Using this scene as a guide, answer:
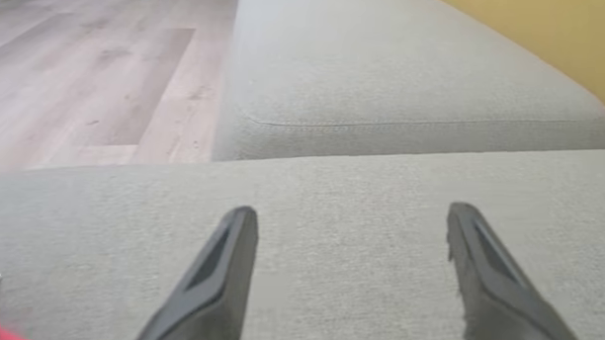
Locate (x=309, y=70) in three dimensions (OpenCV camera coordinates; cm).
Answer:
(1.2, -14.0, 68.6)

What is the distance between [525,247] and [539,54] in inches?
29.38

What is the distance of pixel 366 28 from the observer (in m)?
0.87

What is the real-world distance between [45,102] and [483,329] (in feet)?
5.50

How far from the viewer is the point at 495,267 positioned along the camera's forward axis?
0.280ft

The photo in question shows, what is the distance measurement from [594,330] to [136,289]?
254mm

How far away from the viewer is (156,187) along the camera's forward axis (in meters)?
0.40

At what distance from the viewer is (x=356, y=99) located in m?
0.63

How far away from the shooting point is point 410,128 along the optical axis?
60.6 centimetres

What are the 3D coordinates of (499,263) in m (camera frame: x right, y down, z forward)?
(0.037, 0.017, 0.086)

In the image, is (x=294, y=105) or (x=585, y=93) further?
(x=585, y=93)

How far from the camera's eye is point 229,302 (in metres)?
0.09

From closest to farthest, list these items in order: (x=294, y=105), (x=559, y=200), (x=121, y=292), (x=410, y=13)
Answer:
(x=121, y=292) < (x=559, y=200) < (x=294, y=105) < (x=410, y=13)

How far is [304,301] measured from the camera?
0.879 ft

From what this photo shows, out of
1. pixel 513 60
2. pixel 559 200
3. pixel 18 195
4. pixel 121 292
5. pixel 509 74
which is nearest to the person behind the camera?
pixel 121 292

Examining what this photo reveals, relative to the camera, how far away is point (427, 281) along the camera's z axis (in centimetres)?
27.9

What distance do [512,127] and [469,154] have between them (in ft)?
0.70

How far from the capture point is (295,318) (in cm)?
25.8

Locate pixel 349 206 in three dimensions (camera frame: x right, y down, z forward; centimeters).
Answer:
(3.5, 2.7, 35.6)

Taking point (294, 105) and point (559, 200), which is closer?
point (559, 200)

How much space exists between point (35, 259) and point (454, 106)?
1.644ft

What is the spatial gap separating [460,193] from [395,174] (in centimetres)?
6.1

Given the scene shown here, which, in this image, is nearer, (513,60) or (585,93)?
(585,93)
